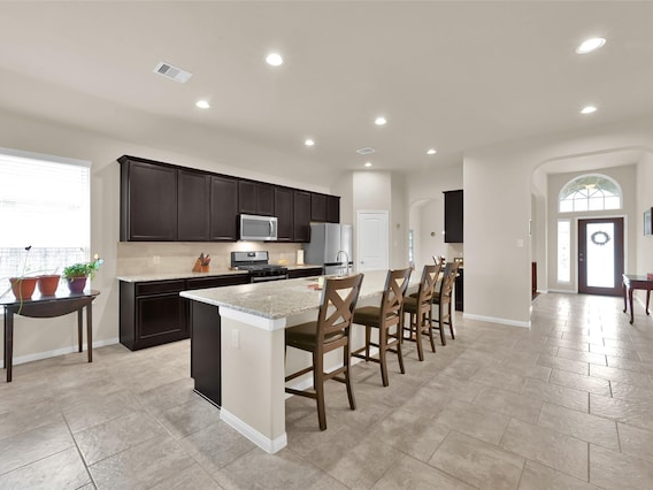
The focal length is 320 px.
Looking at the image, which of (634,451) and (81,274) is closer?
(634,451)

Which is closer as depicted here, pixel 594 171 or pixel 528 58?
pixel 528 58

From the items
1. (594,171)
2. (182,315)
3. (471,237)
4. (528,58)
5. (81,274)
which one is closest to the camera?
(528,58)

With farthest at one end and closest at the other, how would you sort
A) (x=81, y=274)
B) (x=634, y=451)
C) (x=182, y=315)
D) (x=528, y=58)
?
(x=182, y=315), (x=81, y=274), (x=528, y=58), (x=634, y=451)

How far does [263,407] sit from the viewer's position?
6.58 feet

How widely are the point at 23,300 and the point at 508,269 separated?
20.1 feet

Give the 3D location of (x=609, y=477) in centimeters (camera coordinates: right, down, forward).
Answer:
(155, 127, 173)

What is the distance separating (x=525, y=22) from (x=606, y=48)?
3.01 feet

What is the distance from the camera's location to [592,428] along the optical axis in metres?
2.18

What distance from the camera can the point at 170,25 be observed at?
7.84ft

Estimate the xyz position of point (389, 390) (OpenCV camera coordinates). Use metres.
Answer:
(0.55, 1.27, 2.77)

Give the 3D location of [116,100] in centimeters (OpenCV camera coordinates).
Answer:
(-235, -162, 359)

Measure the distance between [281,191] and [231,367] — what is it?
158 inches

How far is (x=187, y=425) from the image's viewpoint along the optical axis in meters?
2.28

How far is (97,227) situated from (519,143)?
20.0 feet

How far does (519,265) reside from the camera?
4972mm

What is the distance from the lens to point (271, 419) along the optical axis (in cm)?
196

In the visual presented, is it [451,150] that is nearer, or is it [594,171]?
[451,150]

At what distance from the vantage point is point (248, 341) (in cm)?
208

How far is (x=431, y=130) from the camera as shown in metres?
4.63

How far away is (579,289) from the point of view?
26.2 feet

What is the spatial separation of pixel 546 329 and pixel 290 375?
4.16 metres

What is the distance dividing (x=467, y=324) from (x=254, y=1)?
491 cm
